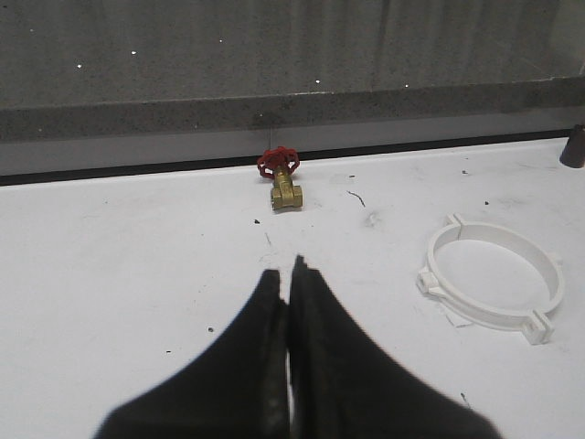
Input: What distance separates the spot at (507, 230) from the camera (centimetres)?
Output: 46.5cm
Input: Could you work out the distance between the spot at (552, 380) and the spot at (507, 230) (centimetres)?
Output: 15.7cm
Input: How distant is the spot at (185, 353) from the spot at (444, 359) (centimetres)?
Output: 20.9cm
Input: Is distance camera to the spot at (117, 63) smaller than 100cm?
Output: yes
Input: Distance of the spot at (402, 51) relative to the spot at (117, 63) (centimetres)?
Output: 39.3cm
